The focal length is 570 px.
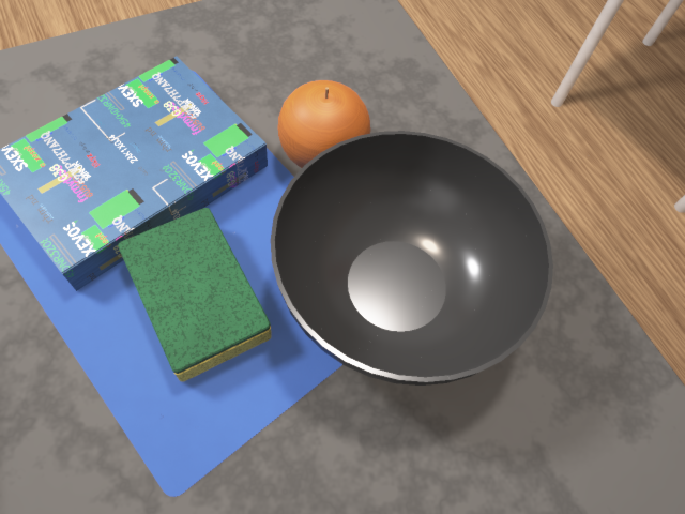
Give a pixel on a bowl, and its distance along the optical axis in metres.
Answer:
(411, 257), 0.467 metres

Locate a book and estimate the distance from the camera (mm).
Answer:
(126,167), 455 mm

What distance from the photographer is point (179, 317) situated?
1.322 feet

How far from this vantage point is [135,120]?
18.79 inches

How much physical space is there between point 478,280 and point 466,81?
109.8 centimetres

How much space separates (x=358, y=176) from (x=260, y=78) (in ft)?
0.558

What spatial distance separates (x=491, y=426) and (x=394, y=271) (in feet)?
0.452

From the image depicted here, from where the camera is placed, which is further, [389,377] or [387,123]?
[387,123]

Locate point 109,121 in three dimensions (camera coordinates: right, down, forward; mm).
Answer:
(-194, -113, 475)

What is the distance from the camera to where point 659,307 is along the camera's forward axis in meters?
1.171

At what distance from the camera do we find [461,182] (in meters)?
0.455

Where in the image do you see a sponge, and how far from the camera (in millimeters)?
[195, 293], 412 millimeters

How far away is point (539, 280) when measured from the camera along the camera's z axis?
0.399 meters

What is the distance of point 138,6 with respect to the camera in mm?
1465

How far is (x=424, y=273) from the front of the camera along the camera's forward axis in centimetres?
46.1

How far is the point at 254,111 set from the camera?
20.92 inches

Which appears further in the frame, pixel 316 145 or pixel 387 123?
pixel 387 123

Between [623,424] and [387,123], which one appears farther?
[387,123]

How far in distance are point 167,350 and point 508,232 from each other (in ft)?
0.874

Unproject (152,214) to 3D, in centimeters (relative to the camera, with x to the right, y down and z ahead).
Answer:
(-14.6, -3.2, 43.7)
